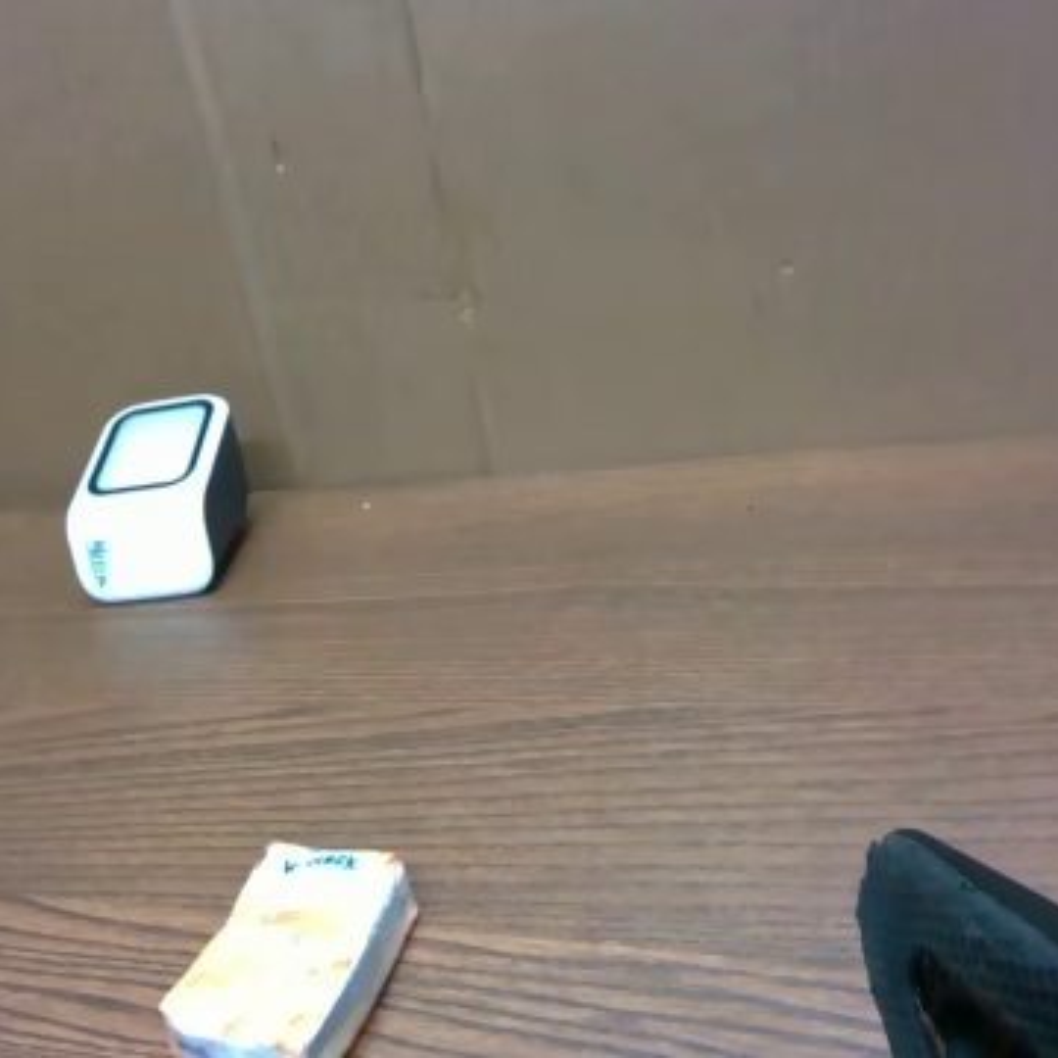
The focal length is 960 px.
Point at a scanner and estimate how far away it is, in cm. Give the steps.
Pixel: (157, 504)
Edge pixels: (69, 515), (248, 485)
Apparent size = sqrt((248 - 69)^2 + (515 - 485)^2) = 181 px
True size: about 11.6 cm
Distance = focal length * true size / apparent size = 960 * 11.6 / 181 = 61.5 cm
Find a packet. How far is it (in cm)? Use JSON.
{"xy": [292, 947], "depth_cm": 29.1}
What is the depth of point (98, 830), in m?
0.398
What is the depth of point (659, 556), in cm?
50.8
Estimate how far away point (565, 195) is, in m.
0.559
